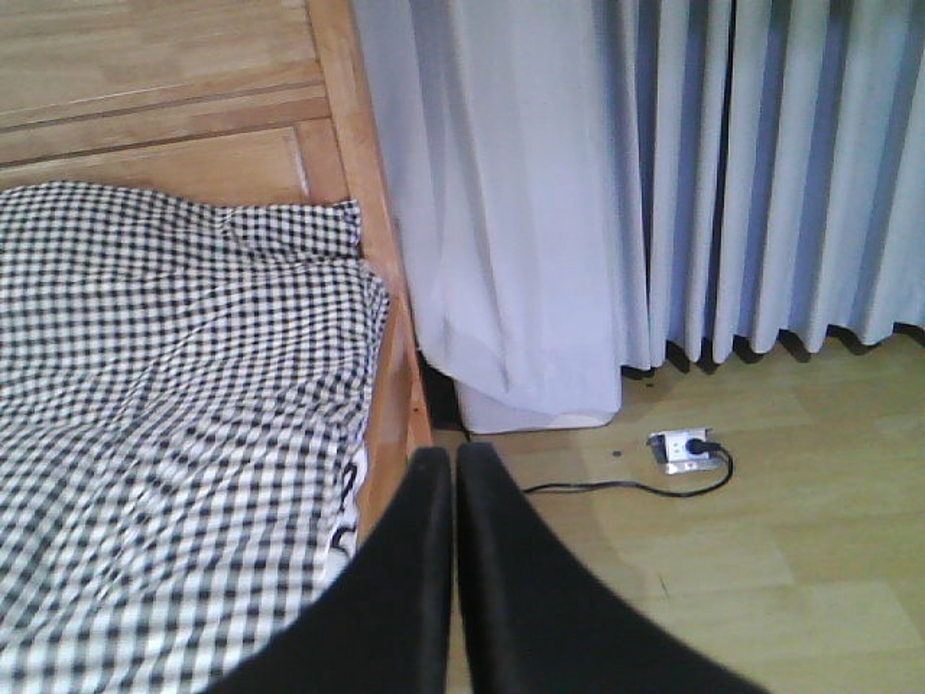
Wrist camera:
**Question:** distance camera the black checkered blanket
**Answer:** 94.0 centimeters

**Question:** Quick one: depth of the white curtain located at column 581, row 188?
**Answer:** 131.9 centimeters

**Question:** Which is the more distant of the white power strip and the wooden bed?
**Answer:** the white power strip

